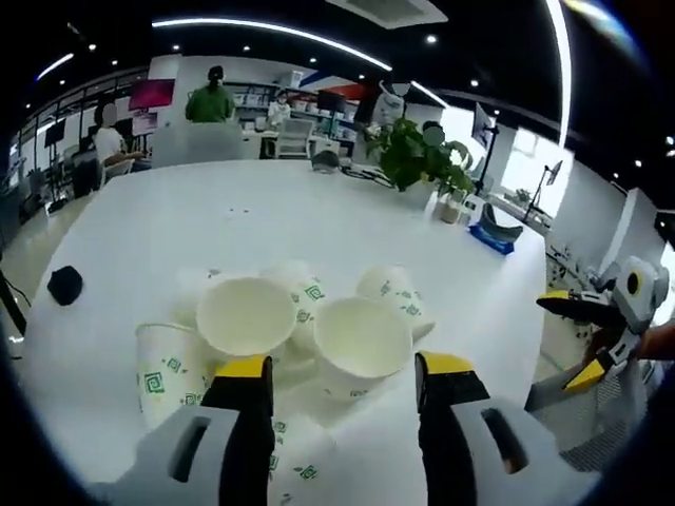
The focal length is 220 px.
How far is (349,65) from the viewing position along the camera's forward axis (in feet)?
13.356

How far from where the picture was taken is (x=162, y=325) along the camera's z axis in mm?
118

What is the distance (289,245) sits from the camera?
374mm

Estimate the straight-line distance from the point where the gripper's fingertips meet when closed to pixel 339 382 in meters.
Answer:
0.038

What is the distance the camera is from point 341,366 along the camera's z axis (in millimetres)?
121

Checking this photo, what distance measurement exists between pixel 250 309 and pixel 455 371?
0.135 m

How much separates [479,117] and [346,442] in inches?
88.82

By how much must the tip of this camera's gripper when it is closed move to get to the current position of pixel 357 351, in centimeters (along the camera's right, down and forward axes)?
(1.2, 1.3, 0.9)

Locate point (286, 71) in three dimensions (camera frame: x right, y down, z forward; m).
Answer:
(-1.319, -4.259, 3.818)

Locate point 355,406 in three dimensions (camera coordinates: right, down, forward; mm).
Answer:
(12, 140, 169)

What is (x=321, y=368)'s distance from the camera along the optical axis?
141 mm

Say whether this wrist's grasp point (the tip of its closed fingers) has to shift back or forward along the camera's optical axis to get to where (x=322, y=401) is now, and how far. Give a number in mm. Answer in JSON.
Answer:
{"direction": "forward", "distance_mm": 44}

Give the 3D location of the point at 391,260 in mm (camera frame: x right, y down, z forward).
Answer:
(90, 15, 401)

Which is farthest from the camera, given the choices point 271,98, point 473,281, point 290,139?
point 271,98

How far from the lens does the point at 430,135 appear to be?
2.041ft

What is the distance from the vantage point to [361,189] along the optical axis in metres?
0.795

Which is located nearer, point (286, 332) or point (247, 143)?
point (286, 332)

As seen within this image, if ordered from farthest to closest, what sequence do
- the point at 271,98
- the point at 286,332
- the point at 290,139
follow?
the point at 271,98, the point at 290,139, the point at 286,332

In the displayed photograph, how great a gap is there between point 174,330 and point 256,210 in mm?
377

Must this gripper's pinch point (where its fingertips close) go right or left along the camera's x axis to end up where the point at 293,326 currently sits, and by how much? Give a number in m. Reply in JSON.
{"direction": "left", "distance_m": 0.031}

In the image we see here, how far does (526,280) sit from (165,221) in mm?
899

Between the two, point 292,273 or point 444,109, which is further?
point 444,109

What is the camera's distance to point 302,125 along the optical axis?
8.313ft

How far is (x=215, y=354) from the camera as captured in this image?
11.6 cm

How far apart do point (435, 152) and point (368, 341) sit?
64.7 centimetres

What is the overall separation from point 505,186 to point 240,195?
18.331 ft
